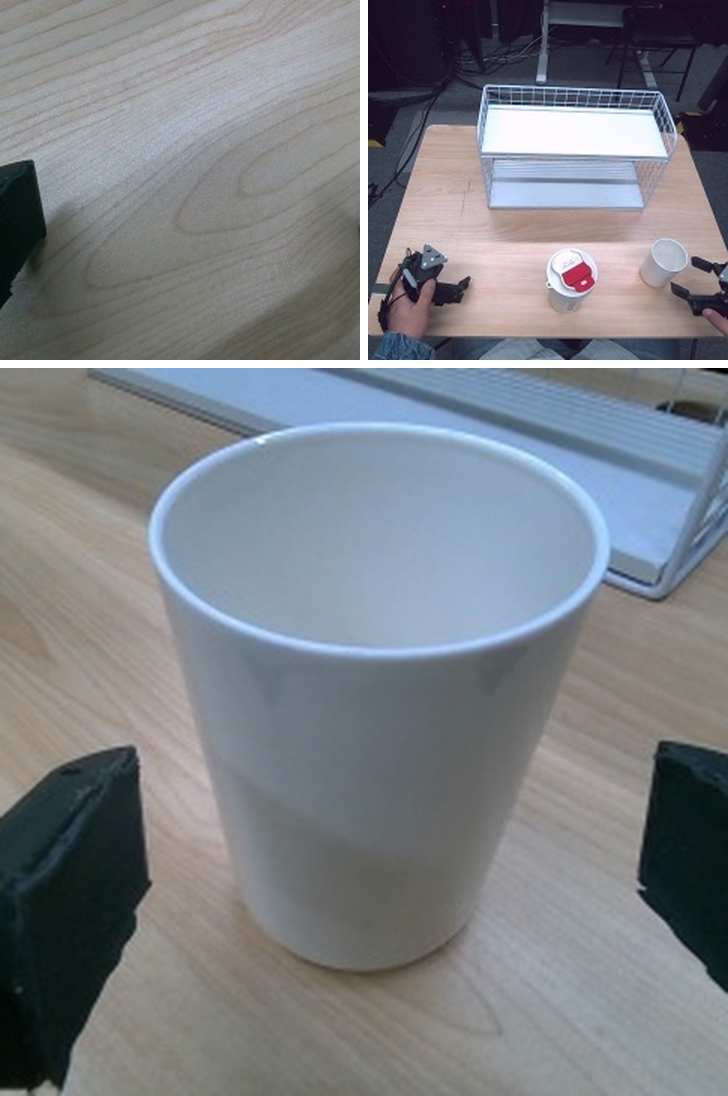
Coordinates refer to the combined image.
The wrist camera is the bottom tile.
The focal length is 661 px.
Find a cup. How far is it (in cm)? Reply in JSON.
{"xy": [377, 672], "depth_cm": 8.4}
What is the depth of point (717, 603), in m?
0.267
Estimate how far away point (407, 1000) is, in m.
0.155
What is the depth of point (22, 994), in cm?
6.3
